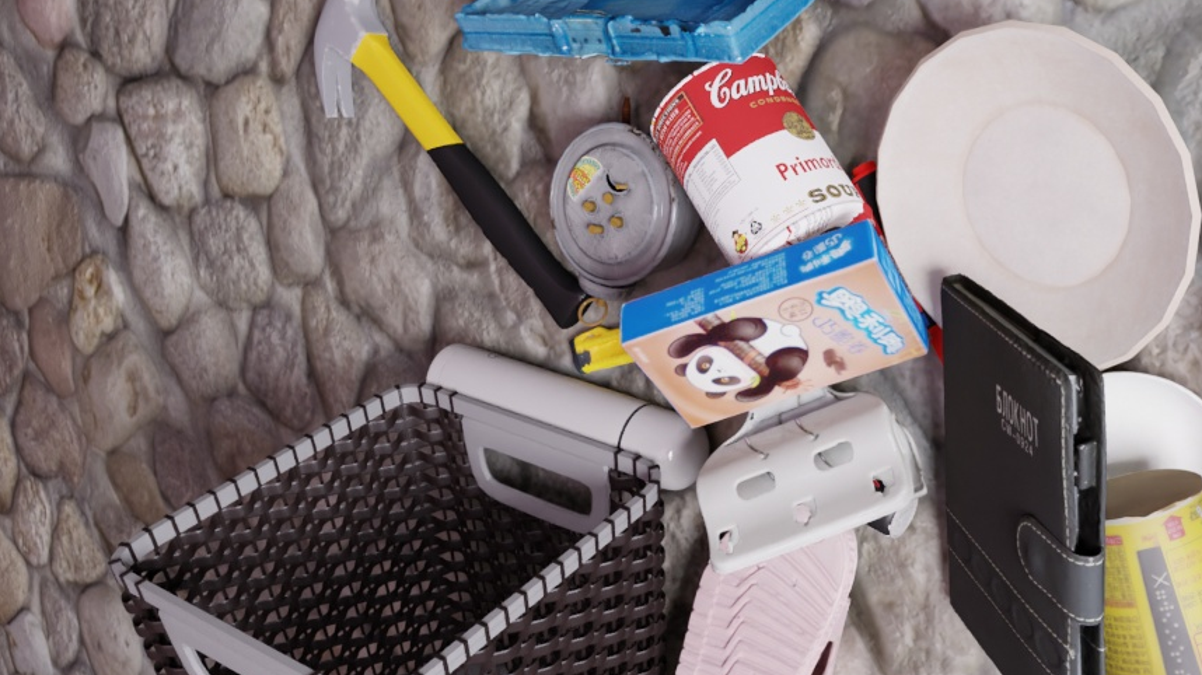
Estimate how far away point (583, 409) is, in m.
0.866
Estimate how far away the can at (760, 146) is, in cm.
75.2
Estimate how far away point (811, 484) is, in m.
0.714
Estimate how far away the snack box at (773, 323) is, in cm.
71.9
